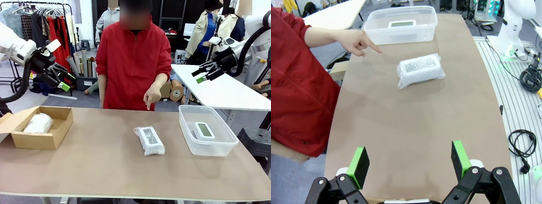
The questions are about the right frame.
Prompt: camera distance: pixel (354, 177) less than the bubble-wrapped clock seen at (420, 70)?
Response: Yes.

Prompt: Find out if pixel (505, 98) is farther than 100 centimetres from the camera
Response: No.

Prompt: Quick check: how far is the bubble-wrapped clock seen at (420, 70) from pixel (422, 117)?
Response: 16.2 centimetres.

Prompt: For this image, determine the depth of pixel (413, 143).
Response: 45.1 centimetres.

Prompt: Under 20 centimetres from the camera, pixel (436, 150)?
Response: No.

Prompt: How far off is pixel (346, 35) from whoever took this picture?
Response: 46.2 centimetres.

